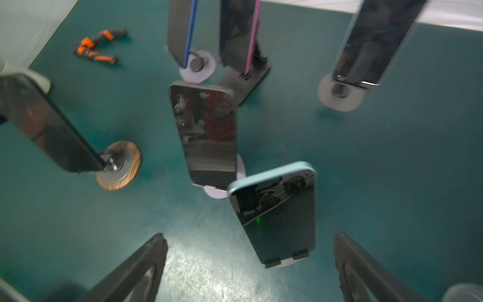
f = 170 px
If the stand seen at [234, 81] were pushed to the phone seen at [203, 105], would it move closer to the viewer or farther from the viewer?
closer
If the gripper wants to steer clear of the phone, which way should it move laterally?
right
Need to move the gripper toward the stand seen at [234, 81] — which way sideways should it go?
left
